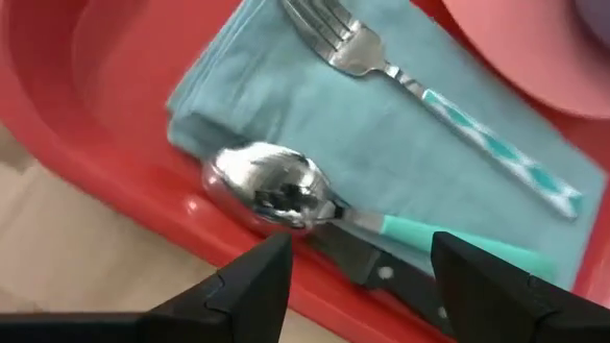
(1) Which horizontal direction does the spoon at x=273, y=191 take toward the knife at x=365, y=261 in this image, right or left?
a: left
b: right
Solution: b
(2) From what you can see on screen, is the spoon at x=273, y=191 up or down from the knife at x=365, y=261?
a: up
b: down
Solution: a
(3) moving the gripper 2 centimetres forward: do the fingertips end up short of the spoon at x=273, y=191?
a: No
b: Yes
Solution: b
